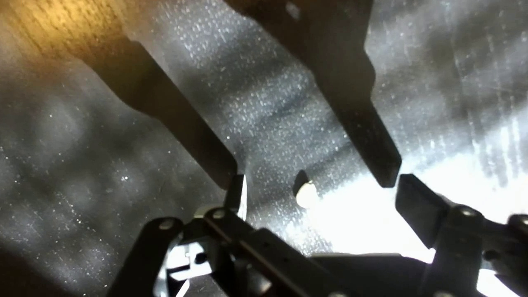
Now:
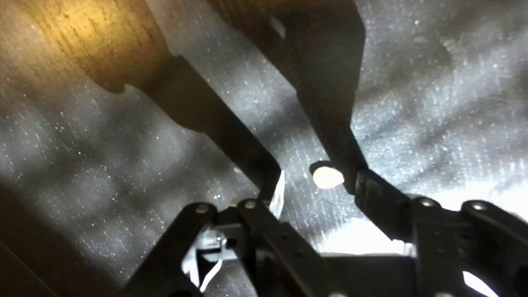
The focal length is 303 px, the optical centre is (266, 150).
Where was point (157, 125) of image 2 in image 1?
[48, 102]
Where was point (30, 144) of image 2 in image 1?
out of view
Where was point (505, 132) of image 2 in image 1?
[420, 107]
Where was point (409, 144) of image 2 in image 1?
[320, 121]
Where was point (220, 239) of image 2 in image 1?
moved
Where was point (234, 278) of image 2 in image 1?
hidden
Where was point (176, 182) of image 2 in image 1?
[78, 163]
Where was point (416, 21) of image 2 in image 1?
out of view
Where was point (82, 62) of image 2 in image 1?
out of view
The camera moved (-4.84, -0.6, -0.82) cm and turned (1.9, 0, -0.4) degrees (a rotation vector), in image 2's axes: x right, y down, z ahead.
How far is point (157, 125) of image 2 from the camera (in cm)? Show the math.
Match in image 1: (48, 102)
Lens distortion: small
Without the rotation = (48, 102) rotated by (-1.9, 0, 0.4) degrees = (49, 111)
Disparity in x = 49 − 157 = -108 px
Pixels from centre = 49 − 266 = -217 px
Depth = (focal length × move right − pixels from centre × move ahead) / disparity = (303 × (-4.84) − (-217) × (-0.82)) / (-108) = (-1466.52 − 177.94) / (-108) = -1644.46 / (-108) = 15.2 cm
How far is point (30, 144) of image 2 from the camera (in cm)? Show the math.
Match in image 1: out of view, so can't triangulate
Depth by eye ≈ 15.6 cm
